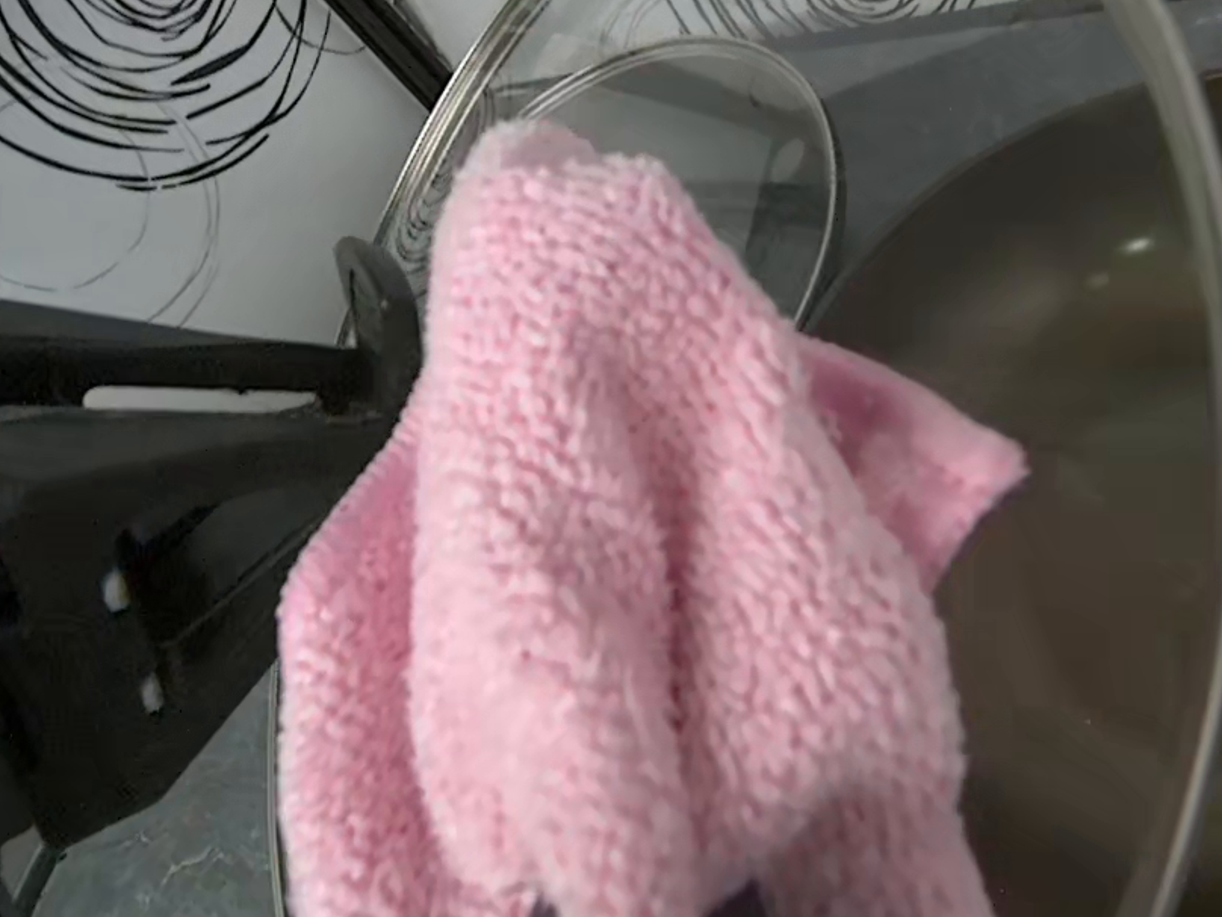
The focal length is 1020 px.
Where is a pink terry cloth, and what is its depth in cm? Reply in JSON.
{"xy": [617, 692], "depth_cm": 8.0}
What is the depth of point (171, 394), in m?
0.22
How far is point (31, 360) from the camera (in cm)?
19.4
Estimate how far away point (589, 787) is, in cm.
7.7
